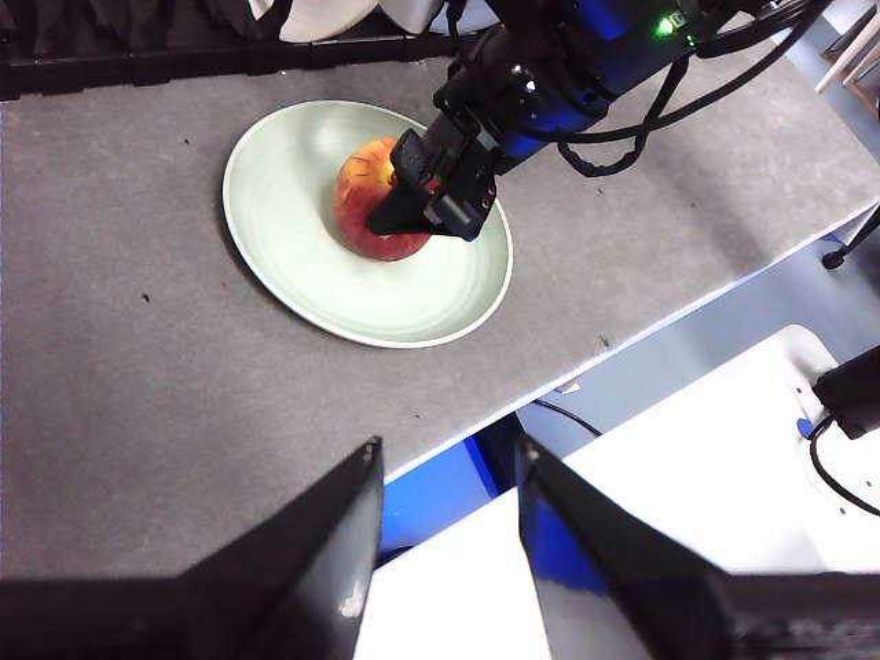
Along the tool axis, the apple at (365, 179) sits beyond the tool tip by 27.2cm.
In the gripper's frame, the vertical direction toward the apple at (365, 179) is up.
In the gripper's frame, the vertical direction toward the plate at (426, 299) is down.
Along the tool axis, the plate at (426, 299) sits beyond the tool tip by 29.6cm.
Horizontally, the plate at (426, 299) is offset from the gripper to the left.
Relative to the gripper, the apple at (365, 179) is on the left.
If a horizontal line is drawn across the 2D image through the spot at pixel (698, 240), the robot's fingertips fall below it.
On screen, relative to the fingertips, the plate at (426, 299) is higher.
